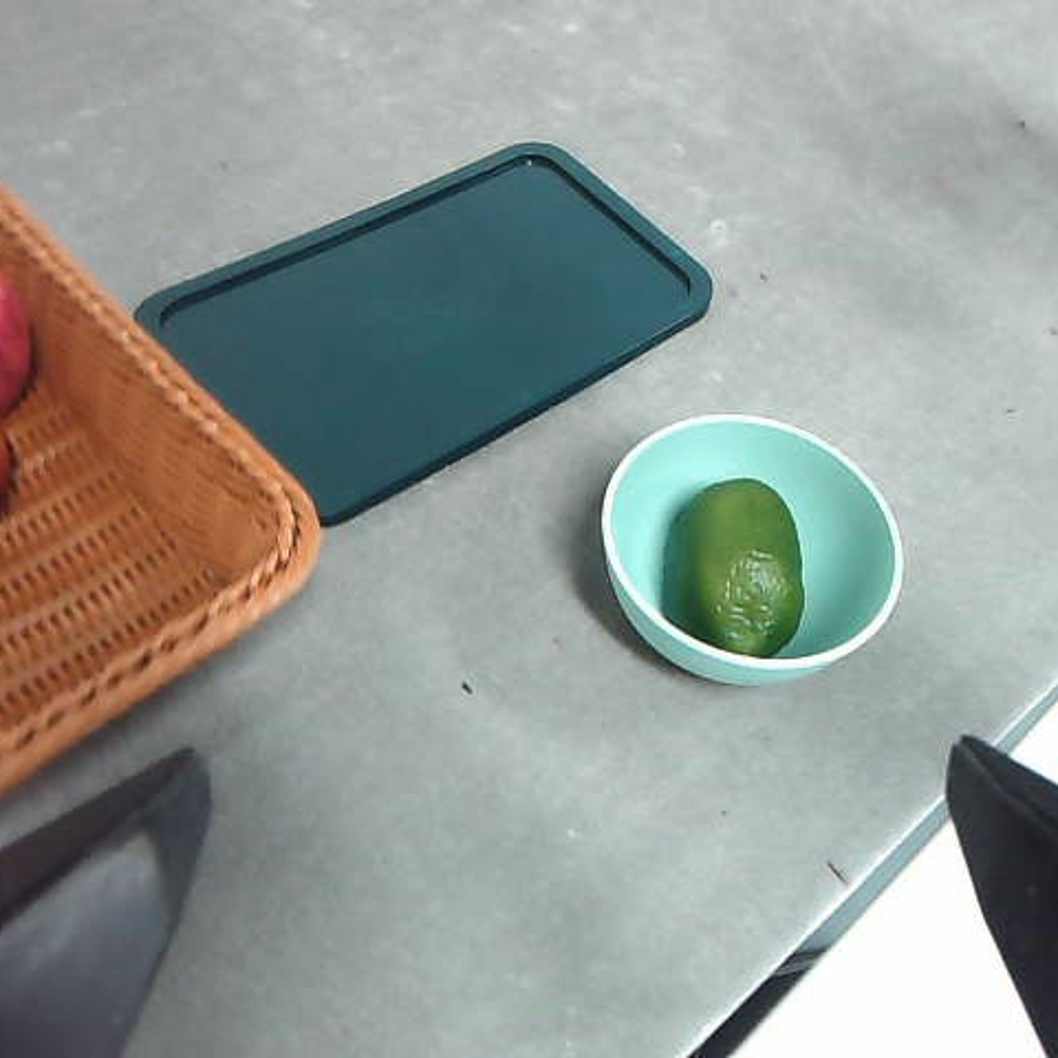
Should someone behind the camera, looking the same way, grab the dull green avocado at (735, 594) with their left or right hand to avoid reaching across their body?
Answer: right
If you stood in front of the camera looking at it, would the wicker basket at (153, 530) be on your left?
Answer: no
